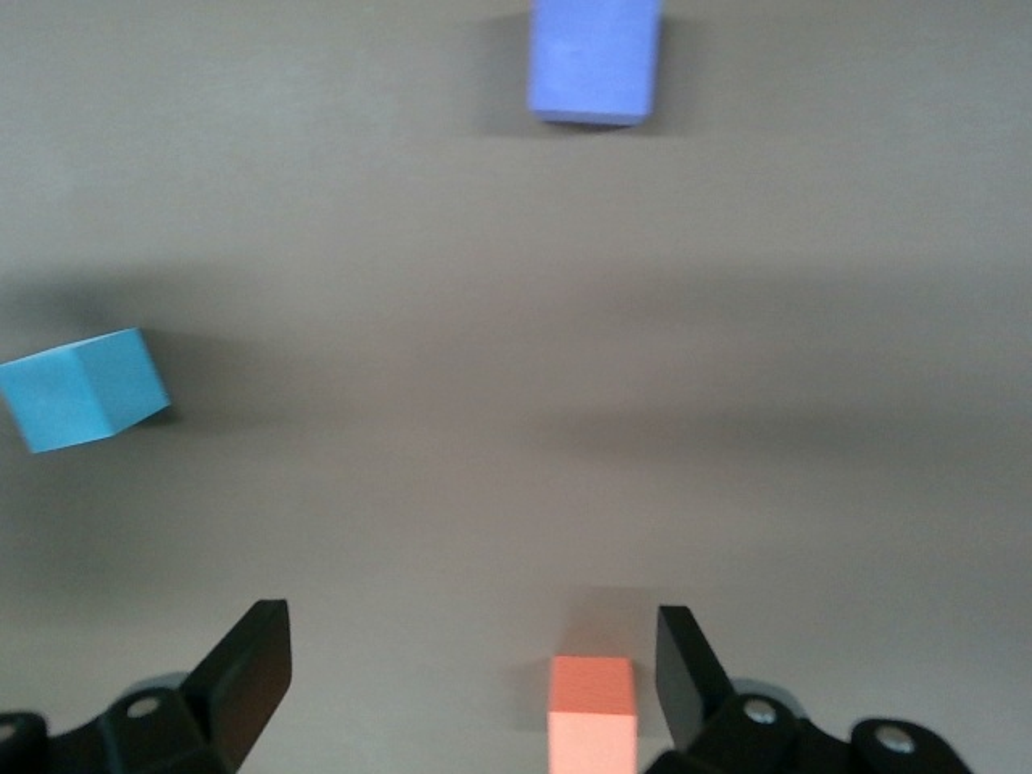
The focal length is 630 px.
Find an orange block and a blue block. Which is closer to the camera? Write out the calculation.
Orange block: pixel (592, 713), depth ≈ 44.1 cm
Blue block: pixel (73, 394), depth ≈ 38.7 cm
Depths: 38.7 < 44.1
Answer: blue block
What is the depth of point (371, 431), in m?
0.44
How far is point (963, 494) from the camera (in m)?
0.42
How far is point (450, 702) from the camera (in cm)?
51.7
